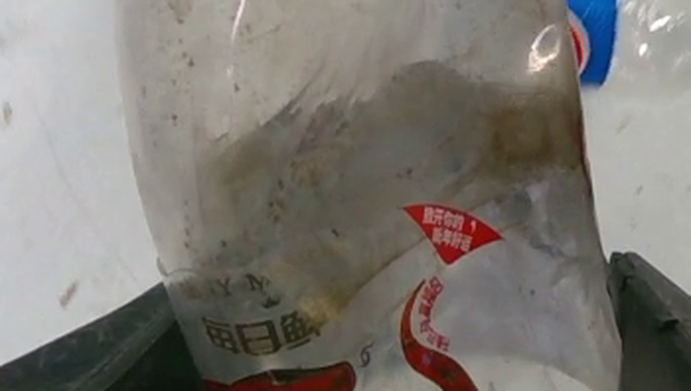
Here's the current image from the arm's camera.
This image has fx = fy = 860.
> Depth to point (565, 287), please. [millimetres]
Roughly 117 mm.
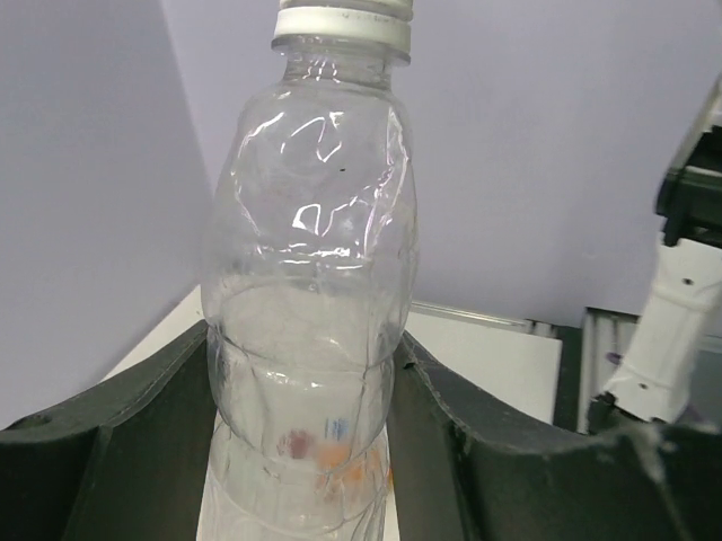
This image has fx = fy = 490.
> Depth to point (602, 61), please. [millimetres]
Roughly 644 mm.
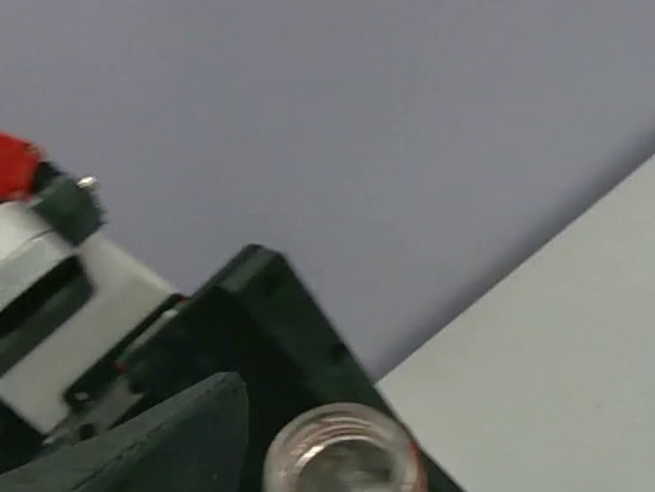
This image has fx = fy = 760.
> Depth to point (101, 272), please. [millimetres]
Roughly 250 mm.
